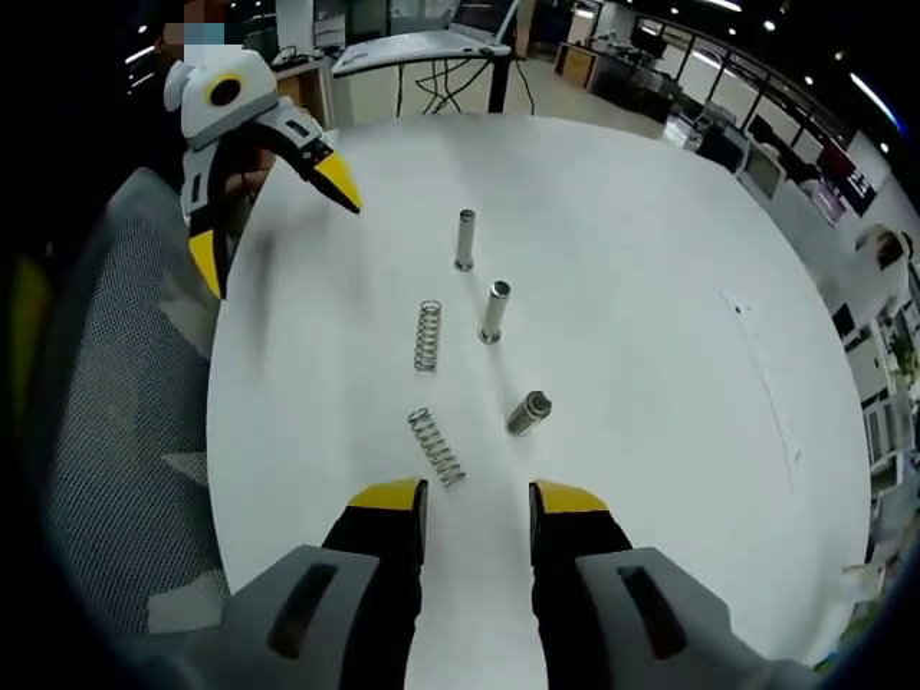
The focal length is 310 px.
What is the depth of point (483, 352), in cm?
22.4
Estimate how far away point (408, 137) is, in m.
0.377
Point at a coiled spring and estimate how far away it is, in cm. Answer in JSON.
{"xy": [439, 453], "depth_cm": 18.8}
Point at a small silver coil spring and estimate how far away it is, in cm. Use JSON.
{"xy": [429, 312], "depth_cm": 23.1}
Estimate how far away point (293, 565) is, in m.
0.050
